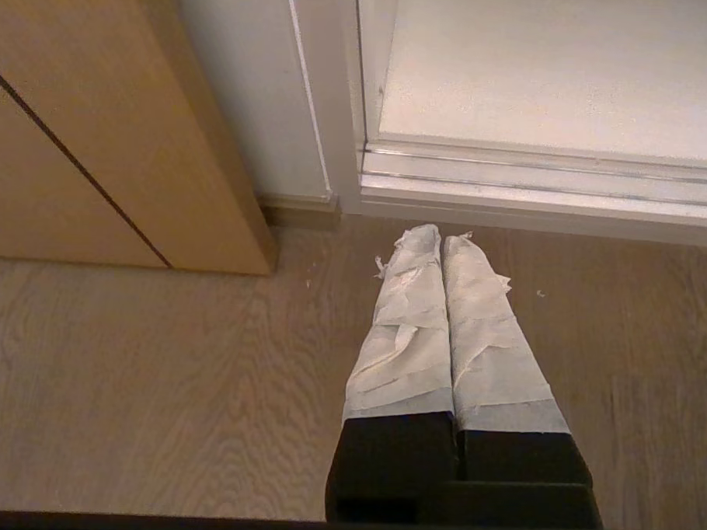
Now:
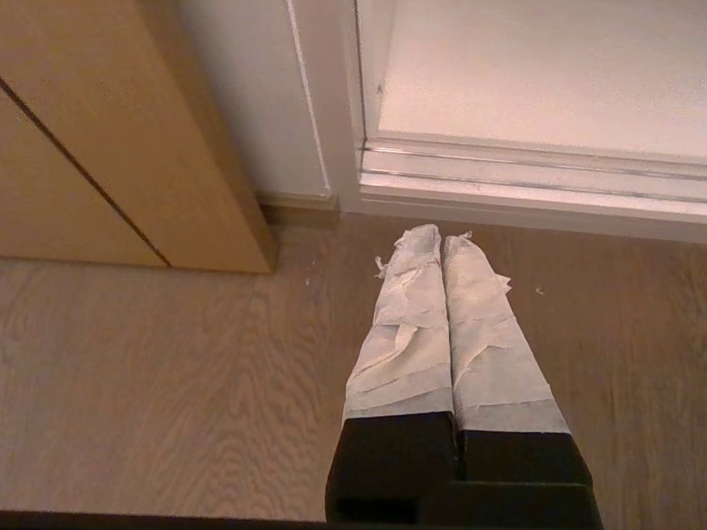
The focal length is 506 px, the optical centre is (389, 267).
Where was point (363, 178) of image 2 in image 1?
[364, 180]
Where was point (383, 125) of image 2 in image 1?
[384, 127]
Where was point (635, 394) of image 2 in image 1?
[635, 396]
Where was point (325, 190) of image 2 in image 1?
[326, 192]
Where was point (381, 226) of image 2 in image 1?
[382, 228]
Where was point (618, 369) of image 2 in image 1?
[618, 371]
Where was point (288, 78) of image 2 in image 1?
[290, 79]
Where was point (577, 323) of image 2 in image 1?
[578, 325]
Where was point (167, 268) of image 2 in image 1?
[168, 269]
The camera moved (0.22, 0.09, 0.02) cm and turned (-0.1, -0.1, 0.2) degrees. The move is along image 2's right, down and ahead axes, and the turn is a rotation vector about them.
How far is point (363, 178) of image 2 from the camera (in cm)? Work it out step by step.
In image 1: (364, 180)
Lens distortion: small
Without the rotation = (364, 180) rotated by (0.1, 0.1, -0.2) degrees = (365, 179)
Shift in x = 365 − 363 = 2 px, too small to triangulate
Depth ≈ 75.7 cm
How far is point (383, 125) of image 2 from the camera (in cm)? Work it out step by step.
In image 1: (384, 127)
Lens distortion: small
Without the rotation = (384, 127) rotated by (0.1, 0.1, -0.2) degrees = (384, 126)
Shift in x = 384 − 383 = 1 px, too small to triangulate
Depth ≈ 78.7 cm
